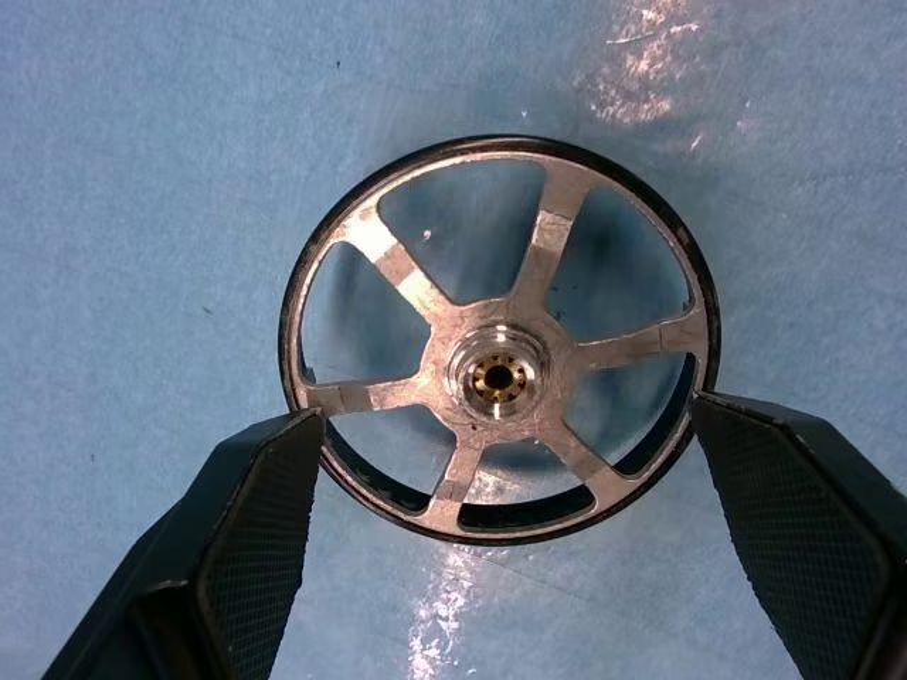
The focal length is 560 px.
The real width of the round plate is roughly 8 cm.
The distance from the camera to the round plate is 10 cm.
